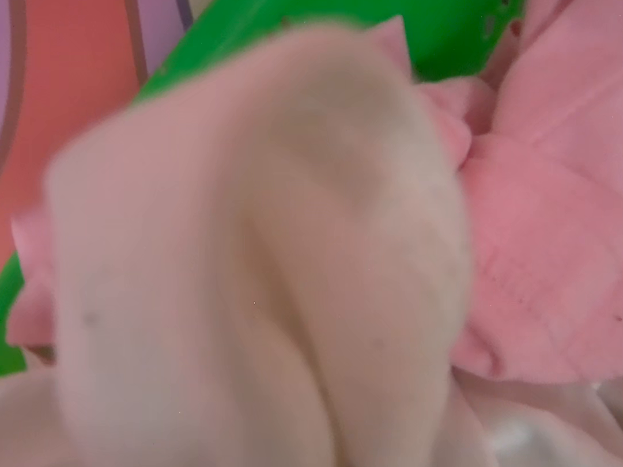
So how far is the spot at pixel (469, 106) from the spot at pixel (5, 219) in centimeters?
18.3 cm.
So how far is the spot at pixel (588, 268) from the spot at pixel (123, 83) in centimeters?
16.6 cm.
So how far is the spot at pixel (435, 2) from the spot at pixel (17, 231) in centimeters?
17.0 cm.
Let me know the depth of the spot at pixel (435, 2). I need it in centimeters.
14.9 cm.
